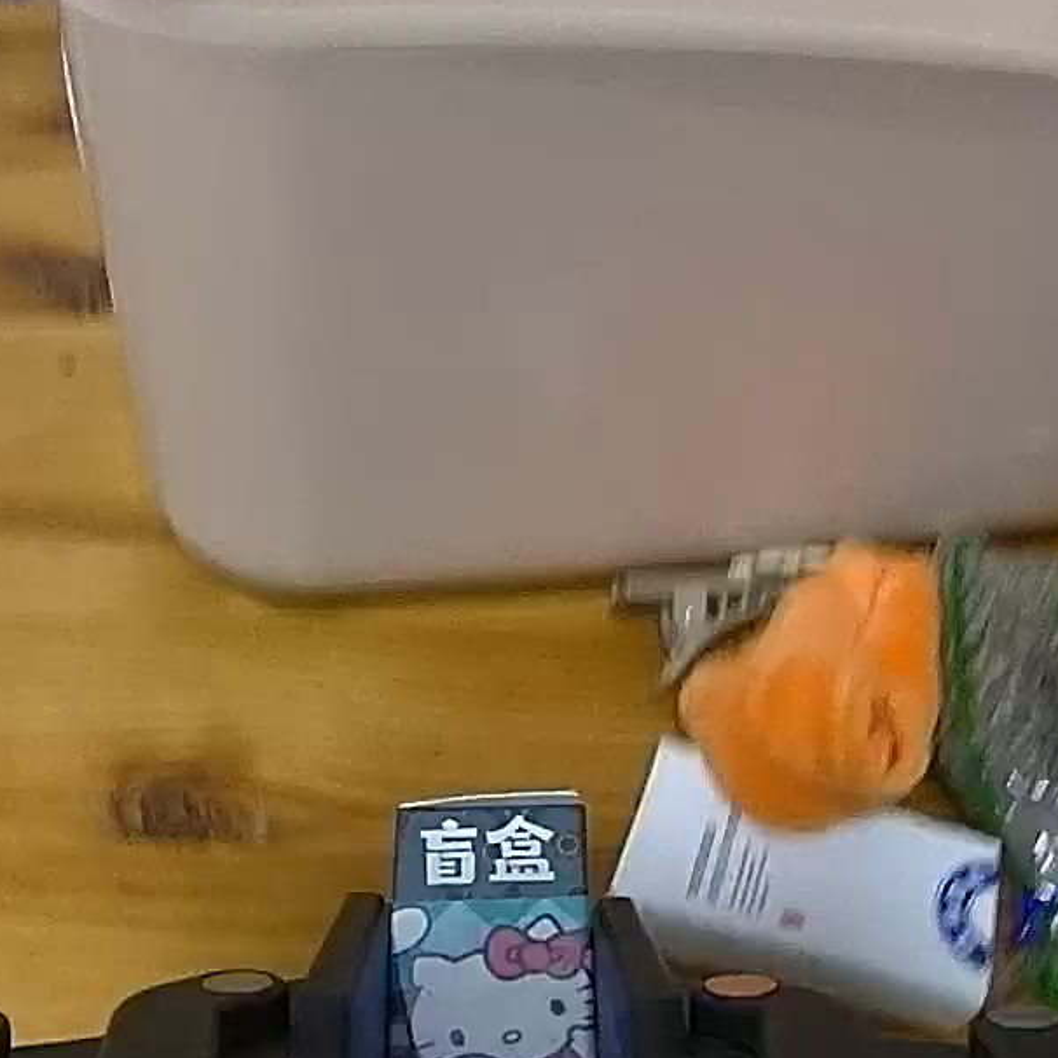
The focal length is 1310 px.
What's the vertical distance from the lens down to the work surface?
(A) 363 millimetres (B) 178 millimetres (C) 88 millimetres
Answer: B
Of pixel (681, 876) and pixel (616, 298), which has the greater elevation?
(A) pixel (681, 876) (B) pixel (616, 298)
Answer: B
